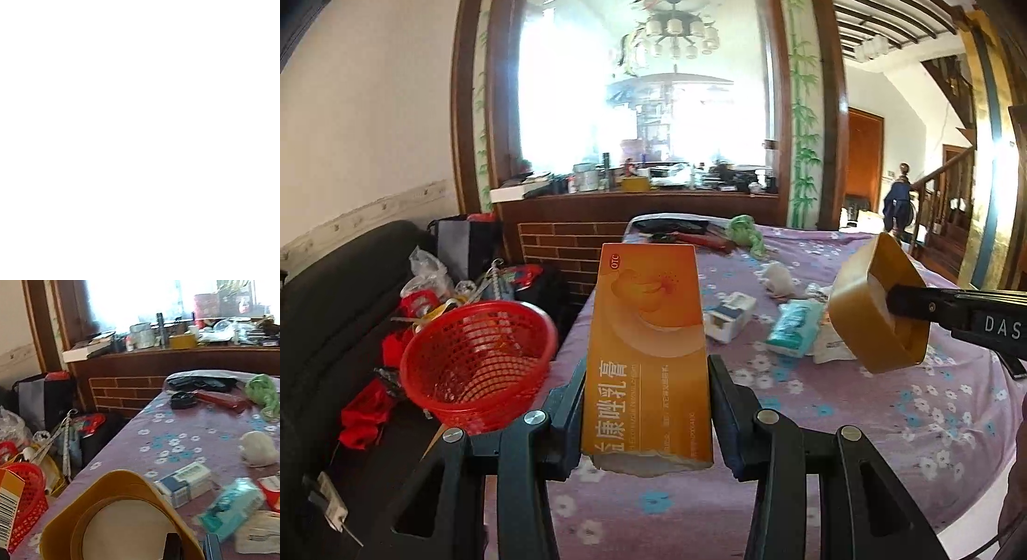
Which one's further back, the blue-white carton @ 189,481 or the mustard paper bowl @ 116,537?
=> The blue-white carton.
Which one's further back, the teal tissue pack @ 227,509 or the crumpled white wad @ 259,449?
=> The crumpled white wad.
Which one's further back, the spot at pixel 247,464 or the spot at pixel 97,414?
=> The spot at pixel 97,414.
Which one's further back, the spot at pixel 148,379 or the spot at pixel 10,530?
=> The spot at pixel 148,379.
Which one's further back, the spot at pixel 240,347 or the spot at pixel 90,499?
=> The spot at pixel 240,347.
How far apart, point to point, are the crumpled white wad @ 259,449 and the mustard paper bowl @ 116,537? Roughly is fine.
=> 32cm.
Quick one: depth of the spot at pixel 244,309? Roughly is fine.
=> 99cm.
